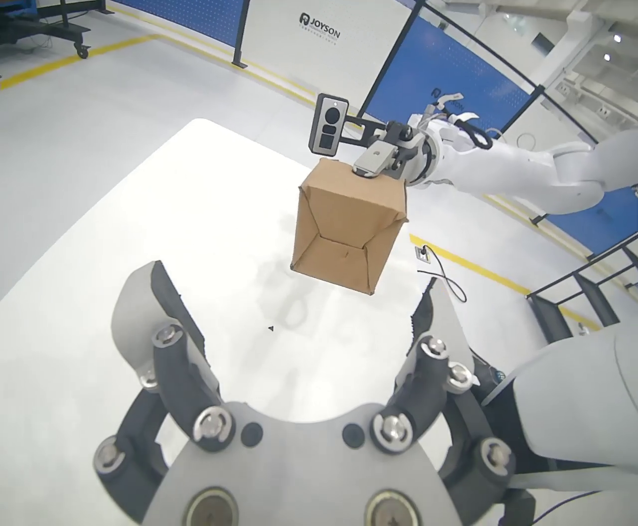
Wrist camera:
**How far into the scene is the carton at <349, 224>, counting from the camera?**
about 0.178 m

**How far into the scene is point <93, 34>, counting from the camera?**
about 1.807 m

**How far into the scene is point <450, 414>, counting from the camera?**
about 0.073 m

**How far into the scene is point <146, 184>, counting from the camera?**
about 0.377 m

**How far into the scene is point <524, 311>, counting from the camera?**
about 1.811 m

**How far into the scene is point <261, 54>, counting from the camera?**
about 2.378 m

